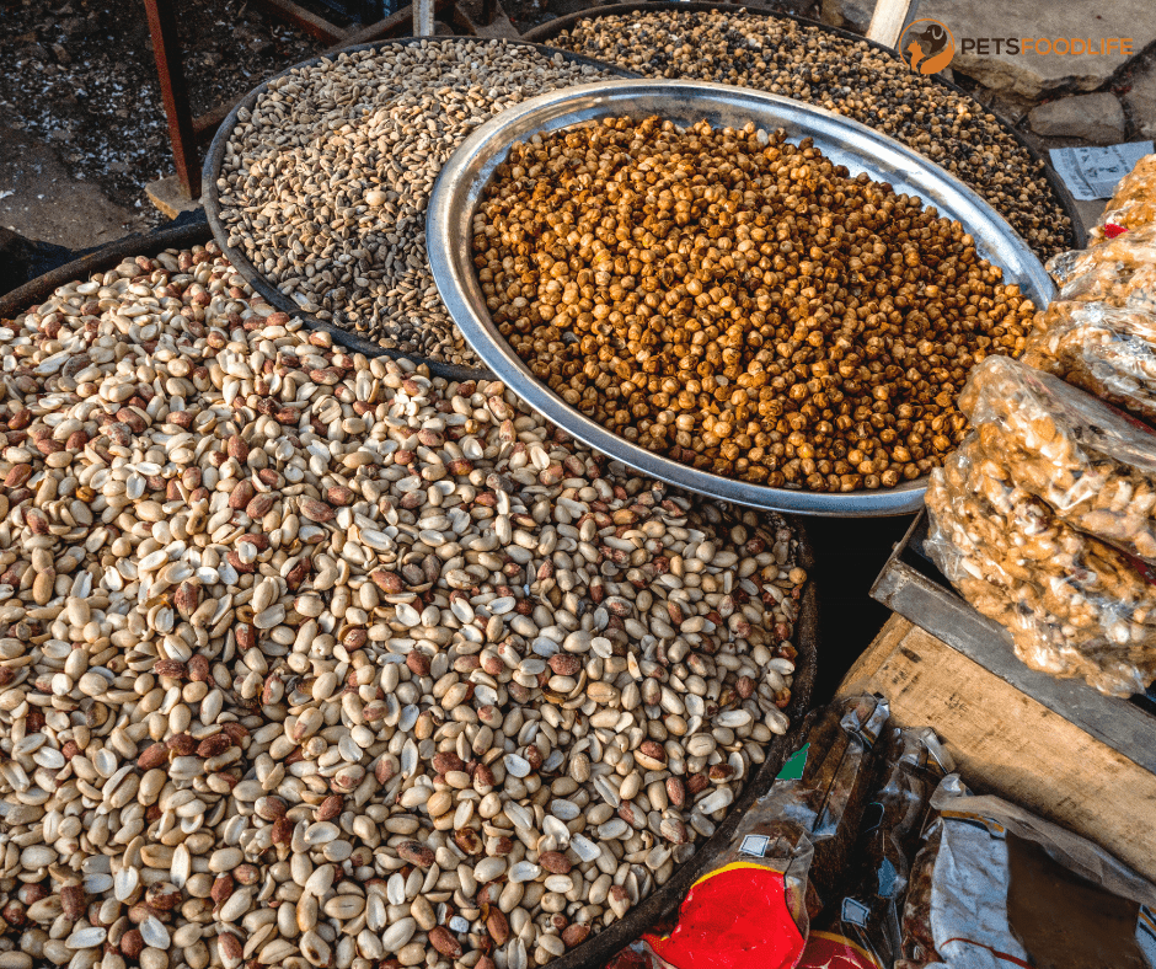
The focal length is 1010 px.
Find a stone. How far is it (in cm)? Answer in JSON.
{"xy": [1081, 118], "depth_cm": 116.0}
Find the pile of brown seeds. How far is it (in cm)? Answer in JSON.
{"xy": [739, 300], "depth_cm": 57.2}
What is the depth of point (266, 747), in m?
0.470
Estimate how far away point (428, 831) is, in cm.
46.7
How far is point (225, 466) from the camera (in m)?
0.519
